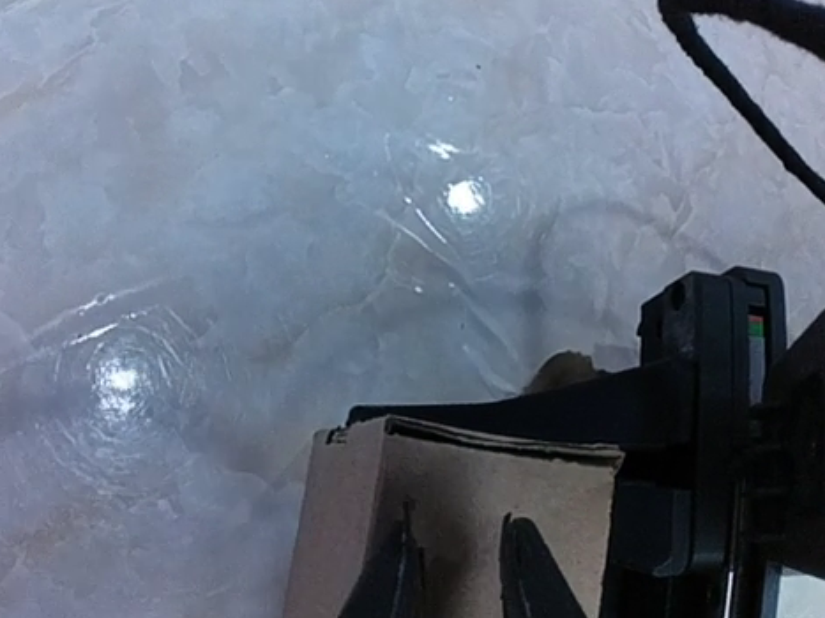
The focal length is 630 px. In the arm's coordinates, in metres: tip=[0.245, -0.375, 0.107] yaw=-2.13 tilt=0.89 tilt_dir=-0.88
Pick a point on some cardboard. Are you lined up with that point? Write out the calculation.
Cardboard: at (463, 479)
Going straight down, the gripper lands at: (440, 536)
Offset right in the image ≈ 0.004 m
Offset up in the image ≈ 0.011 m
Image right, in the arm's axes = (cos(yaw), sin(yaw)) = (cos(-2.13), sin(-2.13)) = (-0.531, -0.848)
Image up, in the arm's axes = (-sin(yaw), cos(yaw)) = (0.848, -0.531)
Move = offset right × image right + offset up × image up = 0.004 × (-0.531, -0.848) + 0.011 × (0.848, -0.531) = (0.007, -0.009) m
Target = tip + move = (0.245, -0.375) + (0.007, -0.009) = (0.252, -0.384) m
Distance to move = √(0.007² + (-0.009)²) = 0.011 m
Lined up (within 0.02 m)? 0.011 < 0.02, so yes
